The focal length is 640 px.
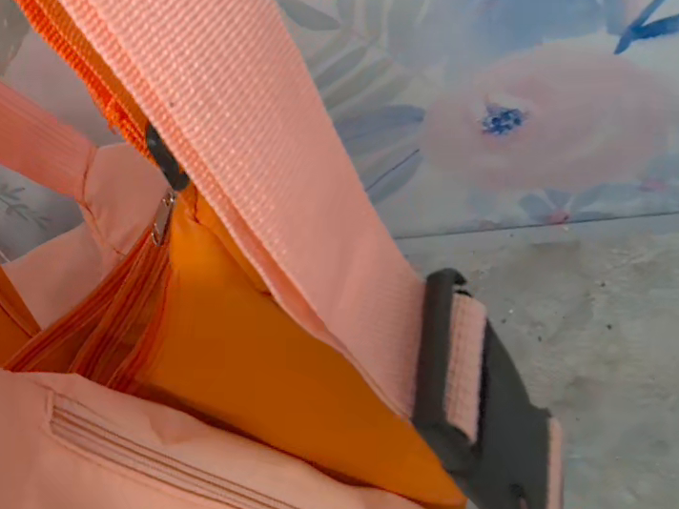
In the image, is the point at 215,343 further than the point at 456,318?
Yes

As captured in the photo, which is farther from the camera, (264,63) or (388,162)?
(388,162)

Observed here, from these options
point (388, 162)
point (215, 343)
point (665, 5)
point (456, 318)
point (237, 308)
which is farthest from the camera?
point (388, 162)

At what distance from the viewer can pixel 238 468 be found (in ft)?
0.970

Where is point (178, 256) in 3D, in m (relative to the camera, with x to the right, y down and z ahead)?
(-0.052, 0.001, 0.207)

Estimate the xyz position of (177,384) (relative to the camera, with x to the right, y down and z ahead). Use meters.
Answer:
(-0.072, 0.056, 0.289)

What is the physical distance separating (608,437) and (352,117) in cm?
24.3

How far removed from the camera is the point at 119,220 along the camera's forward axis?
1.054 feet

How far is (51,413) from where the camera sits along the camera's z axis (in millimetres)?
260

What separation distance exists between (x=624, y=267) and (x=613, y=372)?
0.261 feet

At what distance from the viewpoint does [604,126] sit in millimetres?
529

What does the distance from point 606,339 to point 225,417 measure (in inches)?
11.84

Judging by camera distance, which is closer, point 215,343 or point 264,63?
point 264,63

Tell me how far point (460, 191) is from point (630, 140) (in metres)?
0.107

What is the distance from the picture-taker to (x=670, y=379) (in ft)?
1.627

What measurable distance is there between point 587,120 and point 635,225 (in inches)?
3.38

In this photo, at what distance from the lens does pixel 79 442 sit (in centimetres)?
27.1

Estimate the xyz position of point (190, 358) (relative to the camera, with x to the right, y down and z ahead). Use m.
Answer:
(-0.062, 0.041, 0.267)

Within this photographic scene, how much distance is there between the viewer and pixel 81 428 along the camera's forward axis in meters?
0.272

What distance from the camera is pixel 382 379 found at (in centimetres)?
16.1

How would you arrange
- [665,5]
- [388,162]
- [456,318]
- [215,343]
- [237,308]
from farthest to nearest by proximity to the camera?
1. [388,162]
2. [665,5]
3. [215,343]
4. [237,308]
5. [456,318]

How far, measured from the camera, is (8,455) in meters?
0.237

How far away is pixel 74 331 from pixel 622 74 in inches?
14.98
